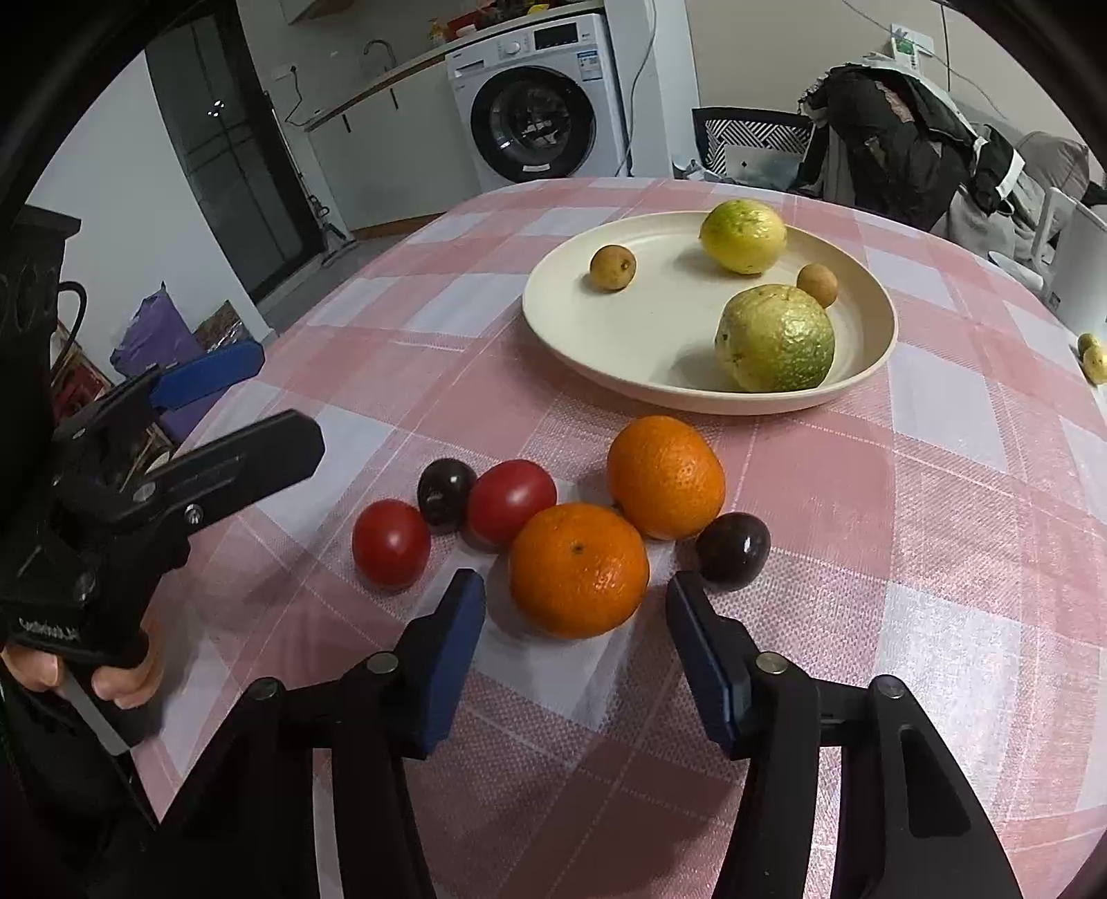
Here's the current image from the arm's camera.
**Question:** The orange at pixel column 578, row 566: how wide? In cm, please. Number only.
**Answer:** 3.8

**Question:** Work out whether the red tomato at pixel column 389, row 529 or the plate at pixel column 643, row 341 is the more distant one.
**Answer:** plate

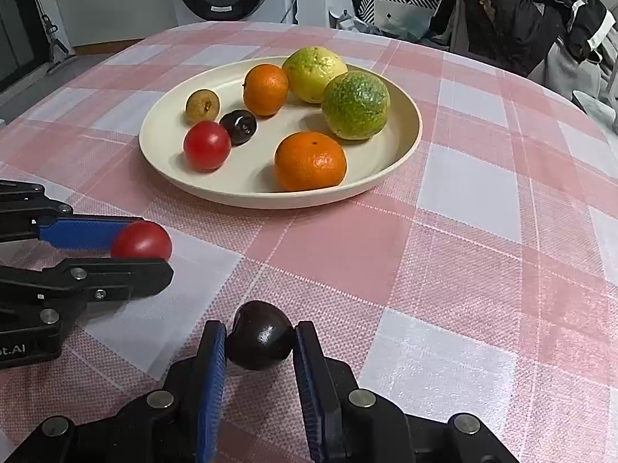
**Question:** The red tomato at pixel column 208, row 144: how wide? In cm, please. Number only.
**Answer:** 3.1

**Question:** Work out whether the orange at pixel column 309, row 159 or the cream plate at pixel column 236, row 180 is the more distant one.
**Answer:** cream plate

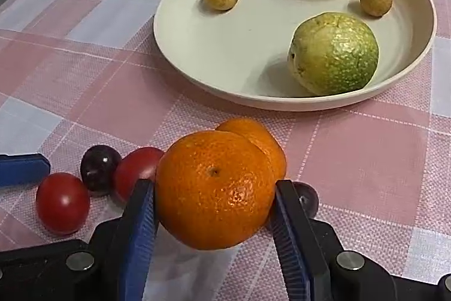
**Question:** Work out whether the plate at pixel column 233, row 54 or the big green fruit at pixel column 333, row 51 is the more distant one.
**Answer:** plate

